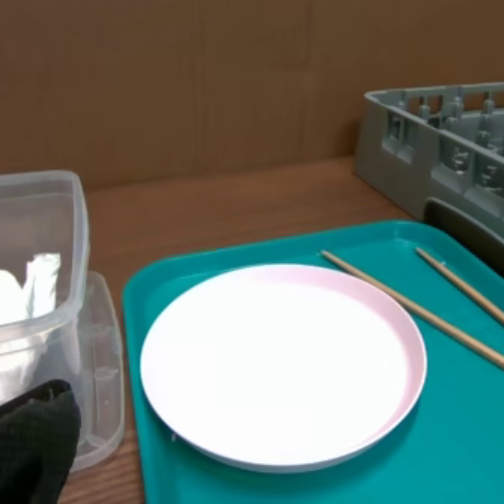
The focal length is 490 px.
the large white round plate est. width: 18cm.
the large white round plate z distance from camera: 34cm.
